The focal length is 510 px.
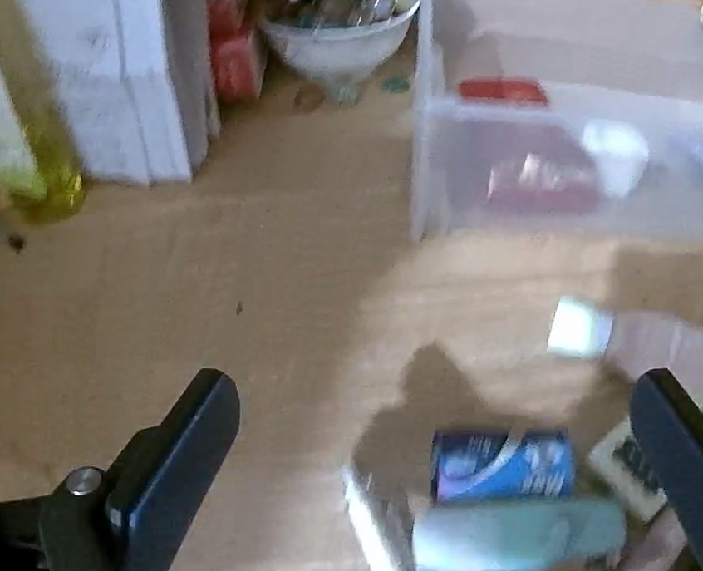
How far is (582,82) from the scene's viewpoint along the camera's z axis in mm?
316

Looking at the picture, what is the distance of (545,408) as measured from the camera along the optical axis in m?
0.185

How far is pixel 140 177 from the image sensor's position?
0.271 metres

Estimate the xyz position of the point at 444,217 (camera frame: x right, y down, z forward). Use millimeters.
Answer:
(42, -31, 230)

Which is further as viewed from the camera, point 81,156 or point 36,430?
point 81,156

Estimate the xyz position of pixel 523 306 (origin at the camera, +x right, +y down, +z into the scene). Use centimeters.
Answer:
(7.4, 1.0, 21.4)

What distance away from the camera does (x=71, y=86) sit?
0.736ft

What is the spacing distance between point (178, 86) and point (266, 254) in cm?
9.5

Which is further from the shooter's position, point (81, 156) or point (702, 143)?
point (81, 156)

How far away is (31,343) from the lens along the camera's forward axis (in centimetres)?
21.4

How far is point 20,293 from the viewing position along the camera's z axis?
0.232m

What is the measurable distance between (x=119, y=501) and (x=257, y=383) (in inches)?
5.09

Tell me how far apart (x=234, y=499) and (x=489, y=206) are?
16.3 centimetres

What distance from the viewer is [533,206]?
0.722 ft

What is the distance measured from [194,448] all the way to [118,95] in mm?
203

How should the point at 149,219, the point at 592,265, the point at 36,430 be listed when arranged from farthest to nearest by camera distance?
the point at 149,219 → the point at 592,265 → the point at 36,430

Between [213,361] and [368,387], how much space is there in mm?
65

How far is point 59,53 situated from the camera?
20.9 cm

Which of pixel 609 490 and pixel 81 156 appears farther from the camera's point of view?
pixel 81 156

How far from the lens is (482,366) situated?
0.198 meters

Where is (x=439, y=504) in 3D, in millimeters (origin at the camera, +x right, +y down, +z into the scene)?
(28, 75, 161)

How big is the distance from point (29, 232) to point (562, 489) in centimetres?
29.8

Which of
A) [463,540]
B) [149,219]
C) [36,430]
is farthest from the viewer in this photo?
[149,219]
